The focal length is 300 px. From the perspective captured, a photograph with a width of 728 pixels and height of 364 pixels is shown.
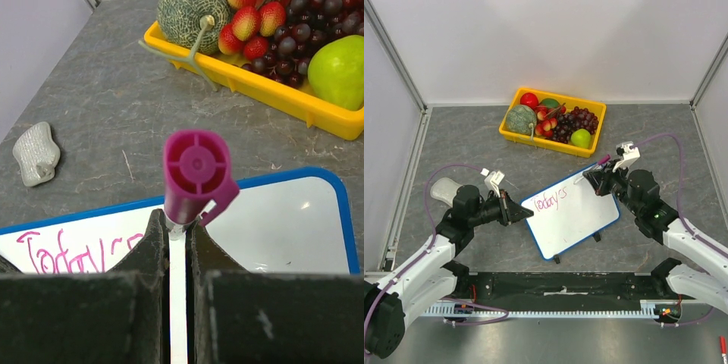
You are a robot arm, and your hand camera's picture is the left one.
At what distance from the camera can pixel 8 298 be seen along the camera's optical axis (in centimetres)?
3.3

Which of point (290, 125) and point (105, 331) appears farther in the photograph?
point (290, 125)

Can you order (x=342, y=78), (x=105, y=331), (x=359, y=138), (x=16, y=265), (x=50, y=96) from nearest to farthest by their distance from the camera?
(x=105, y=331) < (x=16, y=265) < (x=342, y=78) < (x=359, y=138) < (x=50, y=96)

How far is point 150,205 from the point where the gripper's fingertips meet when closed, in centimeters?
7.3

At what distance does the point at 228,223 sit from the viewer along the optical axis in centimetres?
19.9

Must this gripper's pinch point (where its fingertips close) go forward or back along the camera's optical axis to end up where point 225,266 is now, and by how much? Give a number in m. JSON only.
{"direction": "back", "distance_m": 0.068}

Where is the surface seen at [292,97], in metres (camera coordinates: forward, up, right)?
(0.317, 0.091, 0.119)

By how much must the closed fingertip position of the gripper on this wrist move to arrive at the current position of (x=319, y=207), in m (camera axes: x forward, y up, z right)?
(0.033, 0.003, 0.087)

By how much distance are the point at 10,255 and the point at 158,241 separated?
8.74 inches

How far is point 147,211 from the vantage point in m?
0.221

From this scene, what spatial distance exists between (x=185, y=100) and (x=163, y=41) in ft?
0.309

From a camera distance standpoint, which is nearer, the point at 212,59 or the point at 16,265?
the point at 16,265

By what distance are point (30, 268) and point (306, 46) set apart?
1.286 ft

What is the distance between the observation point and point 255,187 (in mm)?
191

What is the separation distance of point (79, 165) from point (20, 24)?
1.406ft

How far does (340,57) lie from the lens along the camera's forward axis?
30.7 centimetres

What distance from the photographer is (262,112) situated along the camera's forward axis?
1.314 ft

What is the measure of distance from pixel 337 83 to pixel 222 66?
0.137 m

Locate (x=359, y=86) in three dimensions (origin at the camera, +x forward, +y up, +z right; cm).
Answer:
(31.0, 10.1, 18.8)

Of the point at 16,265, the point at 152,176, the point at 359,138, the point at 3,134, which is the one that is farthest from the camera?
the point at 3,134

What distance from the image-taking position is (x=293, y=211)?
0.187m

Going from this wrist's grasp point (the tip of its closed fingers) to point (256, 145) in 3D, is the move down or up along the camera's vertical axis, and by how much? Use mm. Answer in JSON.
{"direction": "up", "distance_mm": 65}

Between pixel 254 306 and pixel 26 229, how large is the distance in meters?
0.265

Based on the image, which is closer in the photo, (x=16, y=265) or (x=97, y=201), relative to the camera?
(x=16, y=265)

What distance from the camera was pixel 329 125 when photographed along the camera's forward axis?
0.327 metres

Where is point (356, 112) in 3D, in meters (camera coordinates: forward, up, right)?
(0.279, 0.066, 0.167)

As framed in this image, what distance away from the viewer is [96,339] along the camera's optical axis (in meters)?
0.034
